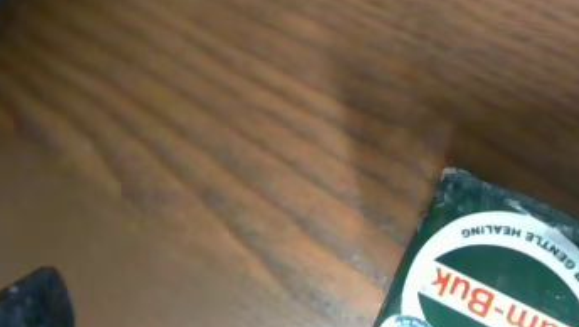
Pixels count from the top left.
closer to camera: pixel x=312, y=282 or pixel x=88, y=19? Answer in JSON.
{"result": "pixel x=312, y=282"}
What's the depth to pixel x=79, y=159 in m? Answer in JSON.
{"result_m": 0.231}
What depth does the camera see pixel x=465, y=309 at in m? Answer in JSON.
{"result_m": 0.158}
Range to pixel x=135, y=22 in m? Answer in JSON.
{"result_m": 0.232}
